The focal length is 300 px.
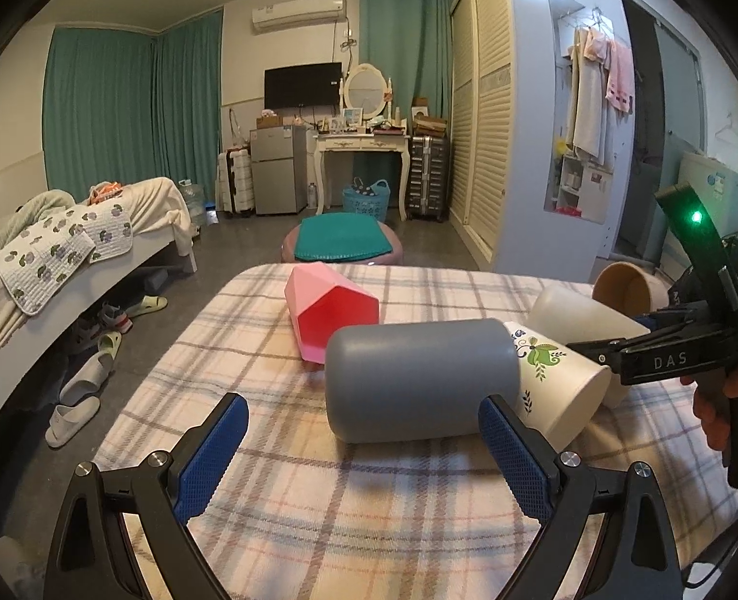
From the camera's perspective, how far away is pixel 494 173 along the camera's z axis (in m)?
1.345

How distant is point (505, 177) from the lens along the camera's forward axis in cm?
118.5

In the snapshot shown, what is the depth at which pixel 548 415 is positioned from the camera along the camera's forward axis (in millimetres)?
126

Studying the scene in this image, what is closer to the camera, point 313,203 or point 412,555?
point 412,555

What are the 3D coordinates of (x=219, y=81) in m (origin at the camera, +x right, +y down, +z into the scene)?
(-1.528, -2.313, 2.193)

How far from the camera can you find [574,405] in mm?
122

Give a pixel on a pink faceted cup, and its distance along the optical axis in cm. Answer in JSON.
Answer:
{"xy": [330, 312], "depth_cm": 20.2}

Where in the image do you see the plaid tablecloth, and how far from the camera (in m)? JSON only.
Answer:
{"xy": [374, 515], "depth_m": 0.128}

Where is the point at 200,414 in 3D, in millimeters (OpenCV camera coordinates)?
(-122, 82, 179)

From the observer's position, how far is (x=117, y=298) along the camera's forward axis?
1.173 meters

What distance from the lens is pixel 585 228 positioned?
1.177 m

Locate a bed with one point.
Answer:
(59, 254)

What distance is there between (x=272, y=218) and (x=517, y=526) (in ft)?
8.788

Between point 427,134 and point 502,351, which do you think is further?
point 427,134

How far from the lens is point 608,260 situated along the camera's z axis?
1.259m

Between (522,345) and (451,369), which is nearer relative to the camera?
(451,369)

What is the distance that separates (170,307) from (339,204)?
183.0 cm

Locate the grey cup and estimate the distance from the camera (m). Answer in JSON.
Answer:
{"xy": [422, 380], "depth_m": 0.139}

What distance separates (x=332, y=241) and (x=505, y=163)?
3.425 feet

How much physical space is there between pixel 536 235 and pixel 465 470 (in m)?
1.381

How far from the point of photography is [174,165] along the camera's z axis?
2.692 m
